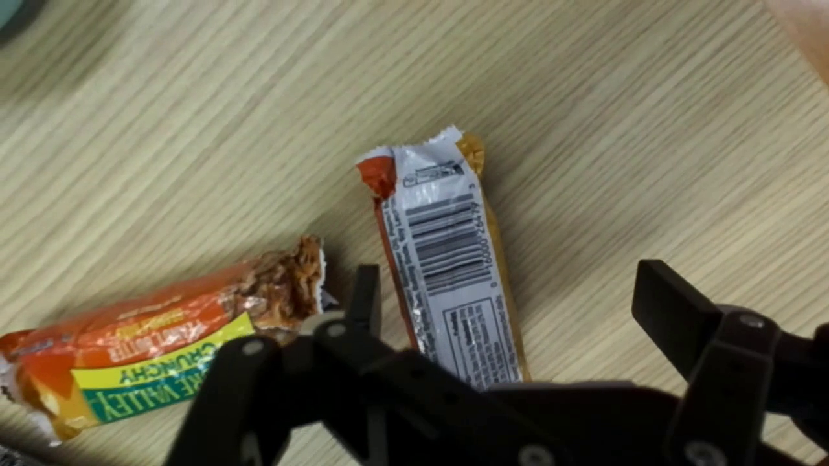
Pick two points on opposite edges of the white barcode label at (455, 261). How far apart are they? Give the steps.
Actual size ≈ 3.4 cm
Opposite edges: (398, 276), (493, 252)
Apparent size = √((493 − 398)² + (276 − 252)²) = 98 px
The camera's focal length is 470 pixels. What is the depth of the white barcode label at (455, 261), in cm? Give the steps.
Distance from the camera = focal length × actual size / apparent size = 470 × 3.4 / 98 = 16.3 cm
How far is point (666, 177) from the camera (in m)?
0.186
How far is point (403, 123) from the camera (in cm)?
18.0
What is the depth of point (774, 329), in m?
0.107
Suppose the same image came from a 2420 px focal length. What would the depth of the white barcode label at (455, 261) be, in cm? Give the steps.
Distance from the camera = focal length × actual size / apparent size = 2420 × 3.4 / 98 = 84.0 cm
